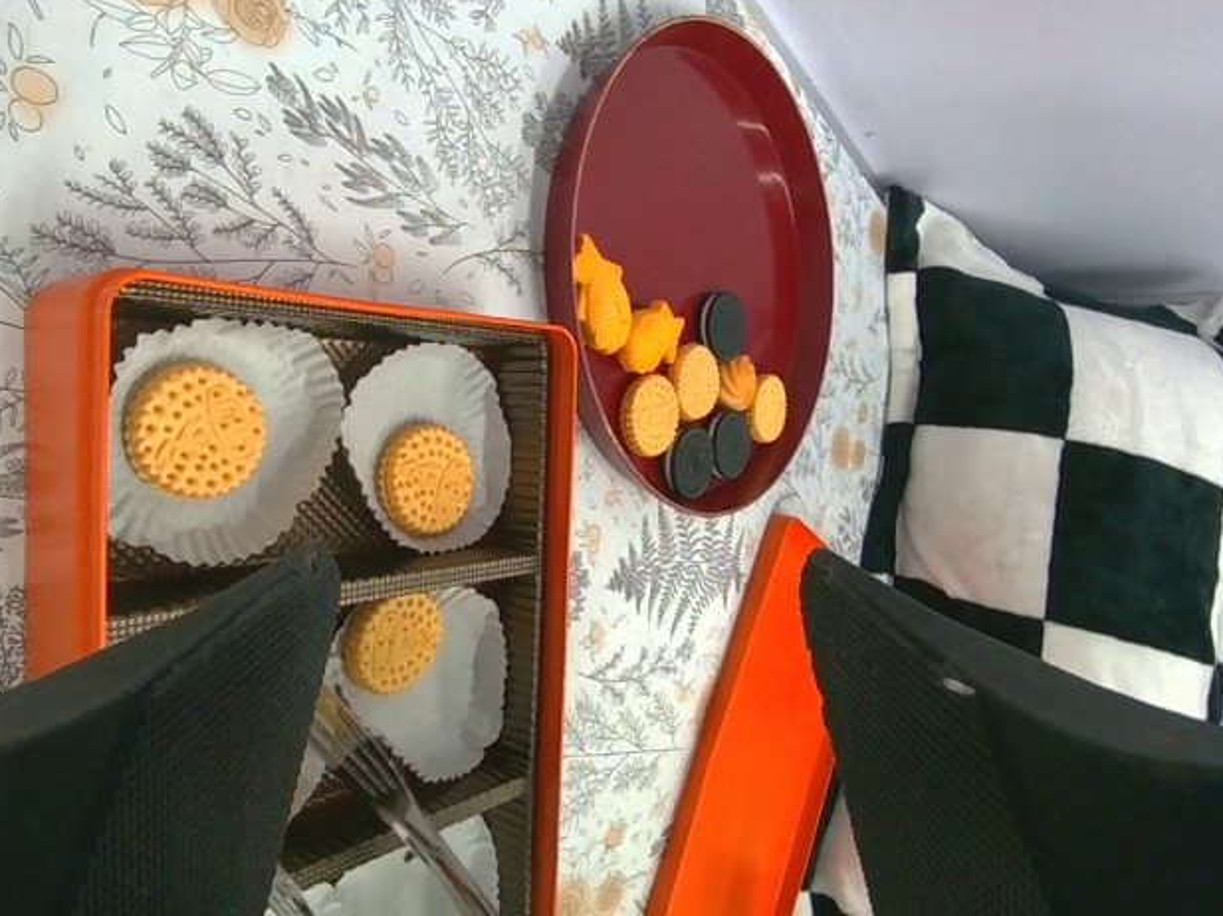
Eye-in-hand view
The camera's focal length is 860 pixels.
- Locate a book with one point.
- There isn't a book in this view.
- Is an orange cookie in the frame?
- yes
